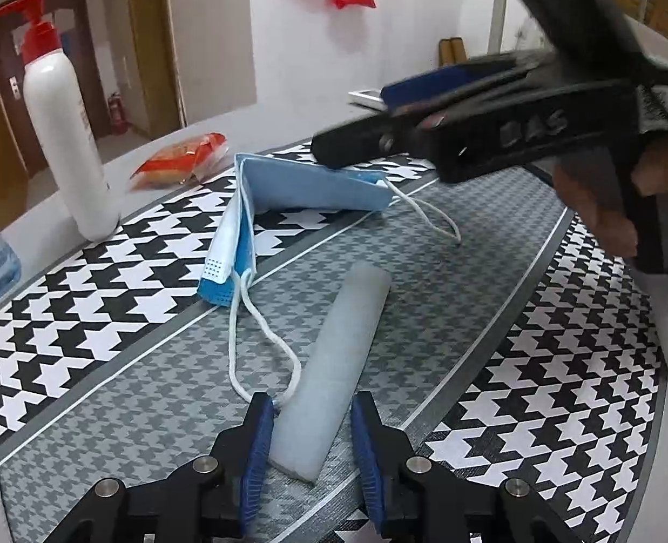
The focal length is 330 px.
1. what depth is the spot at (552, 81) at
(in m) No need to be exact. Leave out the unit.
0.07
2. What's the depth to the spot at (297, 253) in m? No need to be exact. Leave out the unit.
0.19
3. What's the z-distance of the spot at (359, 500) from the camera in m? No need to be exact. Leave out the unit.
0.10
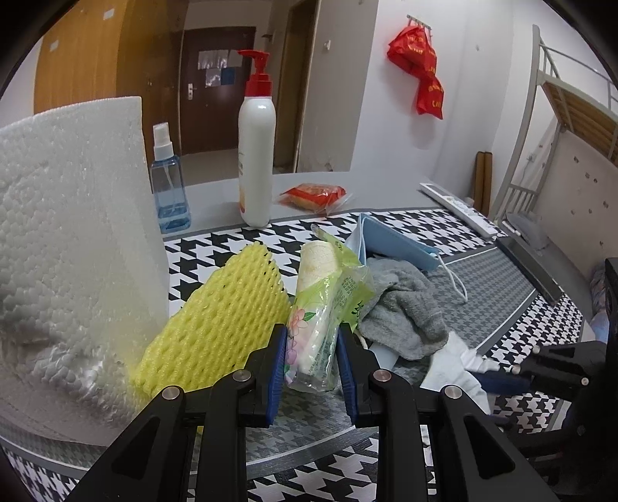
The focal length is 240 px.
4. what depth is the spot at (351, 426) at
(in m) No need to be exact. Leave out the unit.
0.12
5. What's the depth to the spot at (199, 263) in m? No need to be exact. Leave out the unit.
0.22
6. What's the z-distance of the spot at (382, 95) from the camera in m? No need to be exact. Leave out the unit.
1.02
